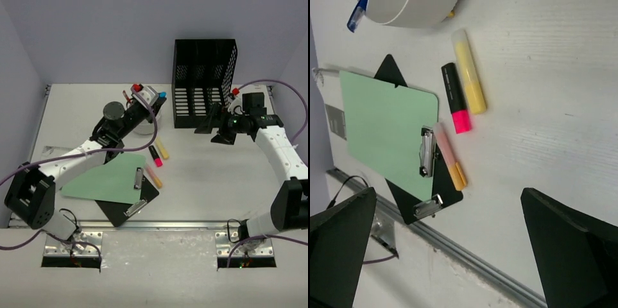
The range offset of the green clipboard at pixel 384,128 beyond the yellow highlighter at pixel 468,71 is 18.1 cm.
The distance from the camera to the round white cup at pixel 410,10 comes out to 29.4 cm.
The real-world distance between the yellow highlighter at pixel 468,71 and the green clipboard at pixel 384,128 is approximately 25.8 cm.
